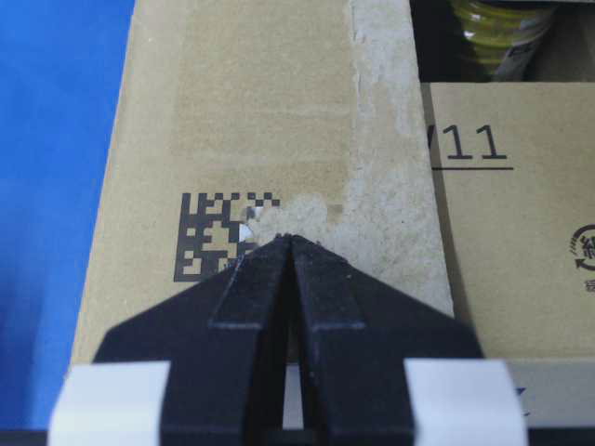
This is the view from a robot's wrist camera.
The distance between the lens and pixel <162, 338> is 9.3cm.
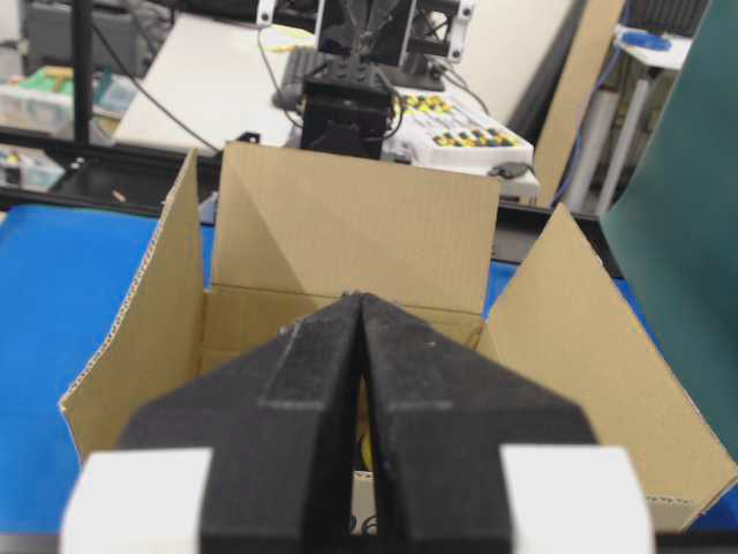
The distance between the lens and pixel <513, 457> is 8.3cm.
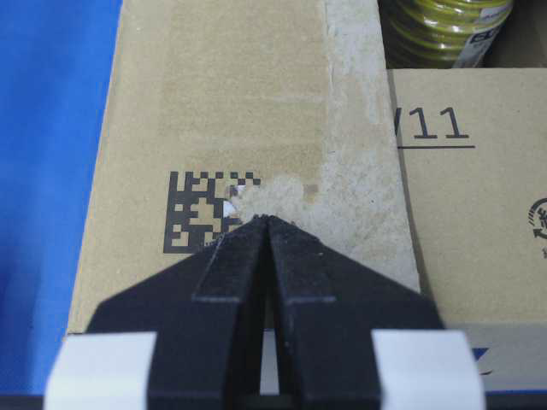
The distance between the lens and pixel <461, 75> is 20.3cm.
